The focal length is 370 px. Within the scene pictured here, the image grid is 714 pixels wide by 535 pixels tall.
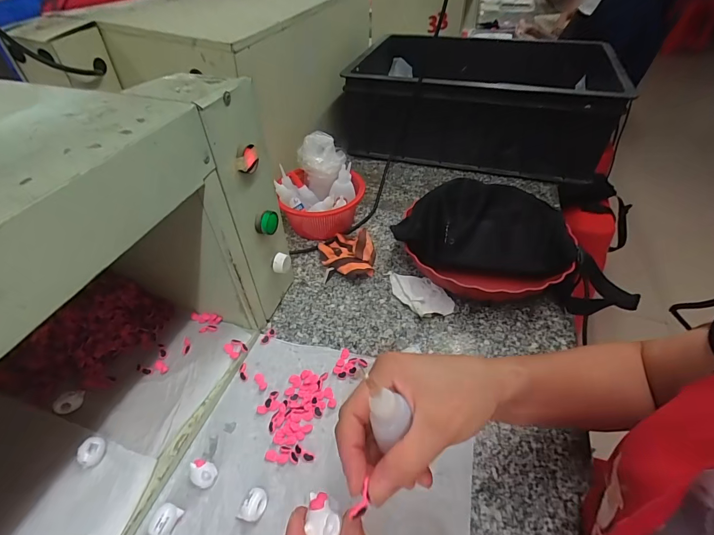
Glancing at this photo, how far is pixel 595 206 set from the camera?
1078mm

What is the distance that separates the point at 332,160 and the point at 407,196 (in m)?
0.18

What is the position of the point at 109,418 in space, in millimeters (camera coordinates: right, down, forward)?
(-260, 159, 385)

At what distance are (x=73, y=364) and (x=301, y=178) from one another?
40.4cm

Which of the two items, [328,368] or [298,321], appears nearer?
[328,368]

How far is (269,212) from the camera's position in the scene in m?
0.42

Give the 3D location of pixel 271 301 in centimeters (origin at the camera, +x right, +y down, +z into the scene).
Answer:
(-11.7, 4.7, 50.1)

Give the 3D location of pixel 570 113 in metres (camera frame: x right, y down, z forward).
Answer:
(0.372, -0.268, 0.639)

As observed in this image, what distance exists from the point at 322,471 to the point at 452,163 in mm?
626

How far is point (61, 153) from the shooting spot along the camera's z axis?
0.765 ft

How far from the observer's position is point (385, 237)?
24.64 inches

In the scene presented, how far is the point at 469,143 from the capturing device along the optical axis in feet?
2.33

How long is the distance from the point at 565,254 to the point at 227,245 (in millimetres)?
431

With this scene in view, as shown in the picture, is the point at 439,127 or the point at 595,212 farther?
the point at 595,212

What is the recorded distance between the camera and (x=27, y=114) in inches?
10.84

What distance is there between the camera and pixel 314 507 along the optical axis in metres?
0.21

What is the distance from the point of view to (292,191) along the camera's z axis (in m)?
0.60

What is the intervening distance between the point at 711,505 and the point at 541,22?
7.890ft

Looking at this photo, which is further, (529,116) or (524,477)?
(529,116)

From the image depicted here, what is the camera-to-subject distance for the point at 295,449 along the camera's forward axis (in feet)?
1.23

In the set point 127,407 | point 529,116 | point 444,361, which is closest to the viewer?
point 444,361

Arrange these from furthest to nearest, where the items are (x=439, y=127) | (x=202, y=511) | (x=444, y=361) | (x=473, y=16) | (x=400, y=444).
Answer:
(x=473, y=16)
(x=439, y=127)
(x=202, y=511)
(x=444, y=361)
(x=400, y=444)

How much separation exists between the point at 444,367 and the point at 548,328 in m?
0.31
